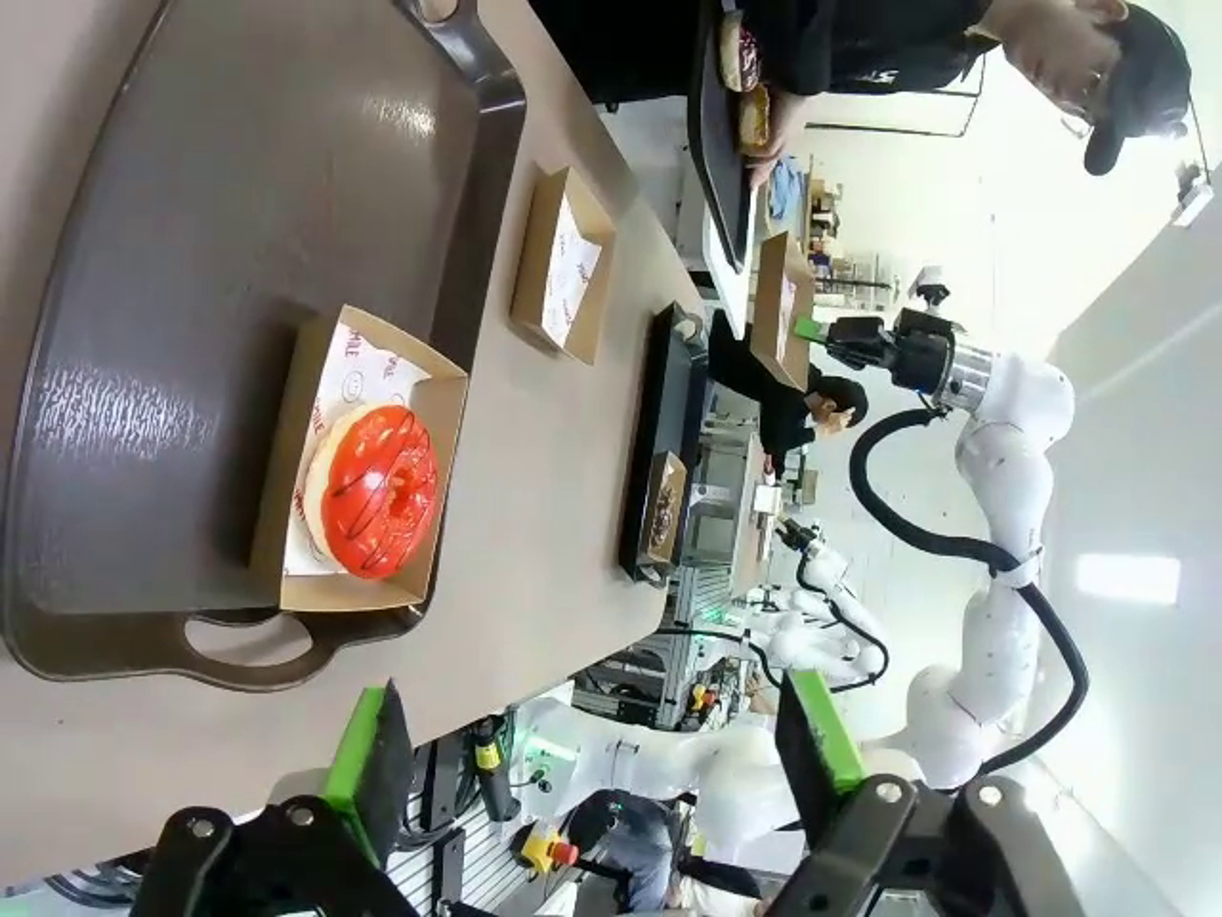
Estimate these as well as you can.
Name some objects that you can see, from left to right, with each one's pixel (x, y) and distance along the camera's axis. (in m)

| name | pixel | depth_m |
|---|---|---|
| black tray | [260, 169] | 0.274 |
| red glazed donut | [371, 484] | 0.337 |
| brown cardboard box | [438, 402] | 0.412 |
| brown cardboard box | [594, 224] | 0.635 |
| brown cardboard box | [667, 469] | 0.933 |
| black tray | [674, 377] | 1.038 |
| brown cardboard box | [785, 287] | 0.659 |

